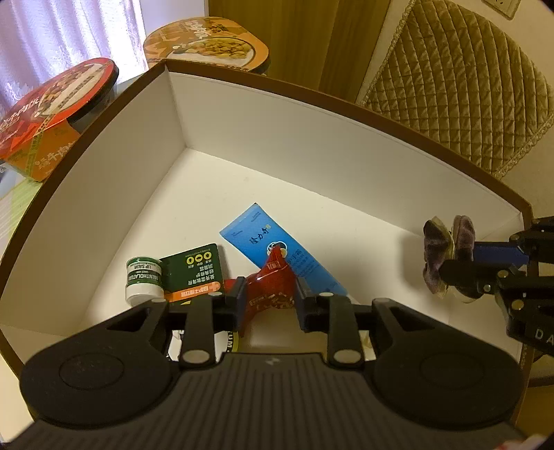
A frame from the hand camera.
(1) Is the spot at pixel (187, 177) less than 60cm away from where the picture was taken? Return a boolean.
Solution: True
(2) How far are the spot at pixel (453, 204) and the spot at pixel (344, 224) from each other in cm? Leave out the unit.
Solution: 11
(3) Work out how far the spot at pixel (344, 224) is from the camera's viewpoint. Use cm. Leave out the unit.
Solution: 25
